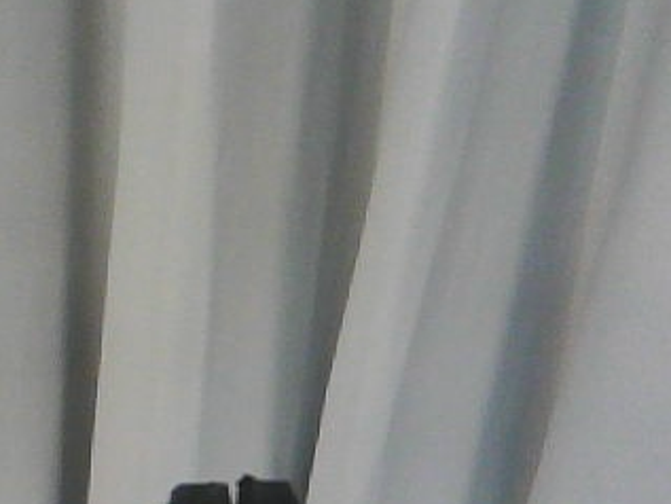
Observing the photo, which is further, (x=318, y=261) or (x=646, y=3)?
(x=318, y=261)

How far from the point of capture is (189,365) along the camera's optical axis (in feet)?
1.73

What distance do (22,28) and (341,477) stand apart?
0.28 metres

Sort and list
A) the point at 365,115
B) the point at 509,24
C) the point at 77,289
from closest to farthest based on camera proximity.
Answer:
the point at 509,24
the point at 365,115
the point at 77,289

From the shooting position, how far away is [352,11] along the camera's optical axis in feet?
1.68

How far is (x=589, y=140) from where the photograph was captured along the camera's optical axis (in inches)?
20.50

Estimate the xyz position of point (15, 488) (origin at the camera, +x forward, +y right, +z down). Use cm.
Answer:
(59.0, -18.6, 13.8)

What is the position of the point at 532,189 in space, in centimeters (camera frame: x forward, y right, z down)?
(52.1, 9.4, -3.0)

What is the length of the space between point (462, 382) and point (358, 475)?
0.07 m

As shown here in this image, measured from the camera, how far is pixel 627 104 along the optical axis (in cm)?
50.3

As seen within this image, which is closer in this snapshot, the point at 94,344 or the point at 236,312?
the point at 236,312

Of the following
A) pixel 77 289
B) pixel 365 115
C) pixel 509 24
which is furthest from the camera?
pixel 77 289

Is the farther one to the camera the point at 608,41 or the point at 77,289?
the point at 77,289

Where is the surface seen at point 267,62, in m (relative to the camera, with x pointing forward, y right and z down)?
(0.487, -0.032, -0.087)

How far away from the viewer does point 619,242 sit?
50.7cm

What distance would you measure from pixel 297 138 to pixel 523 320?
5.97 inches

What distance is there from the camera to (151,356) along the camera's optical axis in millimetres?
534

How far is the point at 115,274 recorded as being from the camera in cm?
53.3

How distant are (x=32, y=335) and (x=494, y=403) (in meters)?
0.25

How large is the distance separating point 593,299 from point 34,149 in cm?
28.7

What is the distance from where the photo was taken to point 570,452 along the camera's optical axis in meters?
0.54

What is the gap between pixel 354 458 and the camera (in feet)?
1.77

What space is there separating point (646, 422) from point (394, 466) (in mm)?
126
